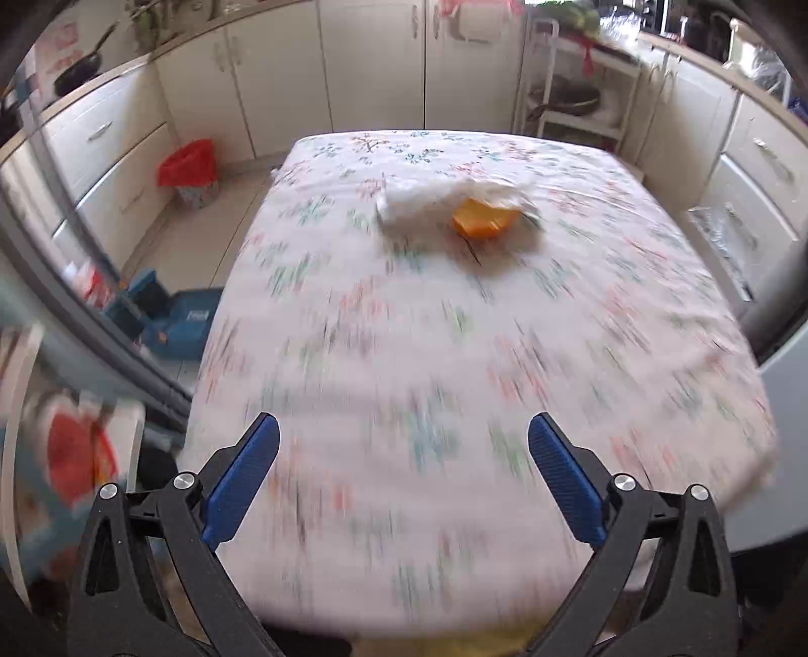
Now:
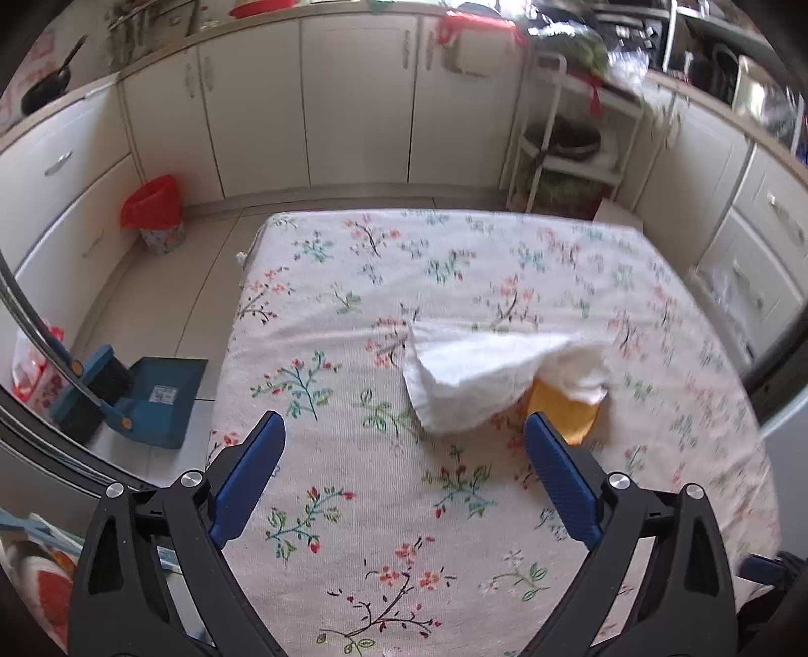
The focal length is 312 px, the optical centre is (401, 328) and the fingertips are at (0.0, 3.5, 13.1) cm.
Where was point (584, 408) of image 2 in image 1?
[503, 213]
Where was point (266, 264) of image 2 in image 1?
[293, 161]
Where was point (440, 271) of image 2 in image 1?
[414, 159]
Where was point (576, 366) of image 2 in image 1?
[501, 194]
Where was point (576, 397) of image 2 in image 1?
[495, 206]
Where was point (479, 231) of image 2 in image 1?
[450, 139]
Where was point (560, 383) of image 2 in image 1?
[483, 199]
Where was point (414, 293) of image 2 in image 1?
[393, 168]
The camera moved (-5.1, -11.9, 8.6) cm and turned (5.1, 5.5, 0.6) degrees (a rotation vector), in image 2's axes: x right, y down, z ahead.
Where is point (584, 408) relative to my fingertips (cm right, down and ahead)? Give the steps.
In image 1: (503, 213)
Lens distortion: too large to triangulate
Estimated depth ≈ 15.7 cm
Right of the camera ≈ 10.8 cm
Down from the camera ≈ 4.7 cm
From the fingertips = (right, down, depth) - fingertips = (10.8, 4.7, 15.7) - (0.0, 3.5, 13.1) = (10.8, 1.2, 2.6) cm
Between the fingers? no
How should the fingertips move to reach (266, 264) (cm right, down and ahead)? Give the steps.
In image 1: (293, 161)
Lens distortion: too large to triangulate
Estimated depth ≈ 24.1 cm
Right of the camera ≈ -11.3 cm
Down from the camera ≈ -5.4 cm
From the fingertips = (right, down, depth) - fingertips = (-11.3, -5.4, 24.1) - (0.0, 3.5, 13.1) = (-11.3, -8.9, 11.0) cm
Between the fingers? no
